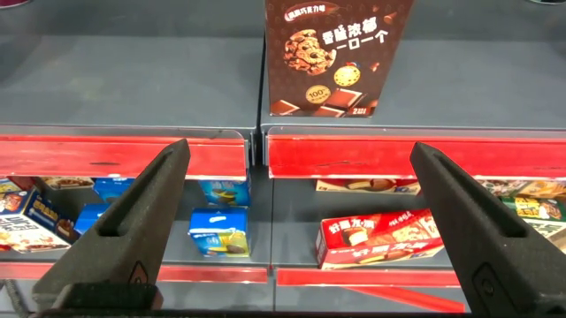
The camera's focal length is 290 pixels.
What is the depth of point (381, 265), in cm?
56.3
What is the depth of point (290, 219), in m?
0.620
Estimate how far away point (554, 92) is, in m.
0.273
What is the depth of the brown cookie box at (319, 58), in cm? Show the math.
Real span ≈ 9.0 cm
Endpoints: (267, 58), (393, 58)
Apparent span = 393 − 267 = 126 px
Depth = focal length × real span ÷ apparent span = 290 × 9.0 ÷ 126 = 20.7 cm
